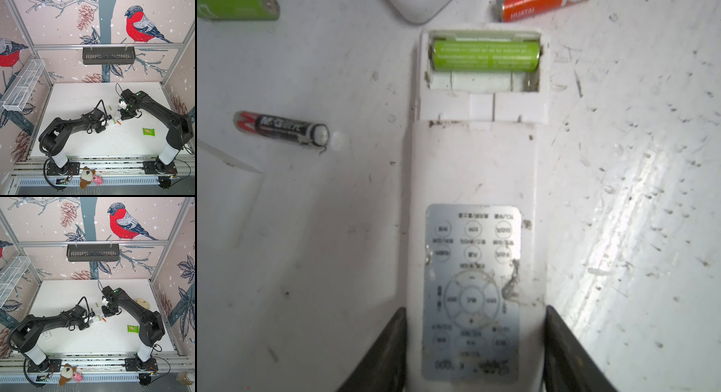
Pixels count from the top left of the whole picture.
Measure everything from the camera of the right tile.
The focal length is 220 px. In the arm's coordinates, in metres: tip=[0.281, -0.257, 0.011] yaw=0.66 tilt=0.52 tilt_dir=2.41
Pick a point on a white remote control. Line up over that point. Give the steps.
White remote control: pixel (475, 162)
Going straight down, the gripper lands at: (472, 318)
Error right in the picture ≈ 0.002 m
Error up in the picture ≈ 0.060 m
Picture right, in the arm's axes = (cos(yaw), sin(yaw)) = (cos(0.66), sin(0.66)) = (0.790, 0.613)
Picture up, in the arm's axes = (-sin(yaw), cos(yaw)) = (-0.613, 0.790)
Move = error right × picture right + error up × picture up = 0.002 × (0.790, 0.613) + 0.060 × (-0.613, 0.790) = (-0.035, 0.049) m
Target = tip + move = (0.281, -0.257) + (-0.035, 0.049) = (0.246, -0.208) m
Distance to move = √((-0.035)² + 0.049²) = 0.060 m
Lined up already (within 0.02 m)? 0.060 ≥ 0.02, so no
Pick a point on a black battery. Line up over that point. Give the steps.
Black battery: pixel (280, 128)
Going straight down, the gripper lands at: (472, 318)
Error right in the picture ≈ -0.089 m
Error up in the picture ≈ 0.079 m
Picture right, in the arm's axes = (cos(yaw), sin(yaw)) = (cos(0.66), sin(0.66)) = (0.790, 0.613)
Picture up, in the arm's axes = (-sin(yaw), cos(yaw)) = (-0.613, 0.790)
Move = error right × picture right + error up × picture up = -0.089 × (0.790, 0.613) + 0.079 × (-0.613, 0.790) = (-0.119, 0.008) m
Target = tip + move = (0.281, -0.257) + (-0.119, 0.008) = (0.162, -0.249) m
Distance to move = √((-0.119)² + 0.008²) = 0.119 m
Lined up already (within 0.02 m)? 0.119 ≥ 0.02, so no
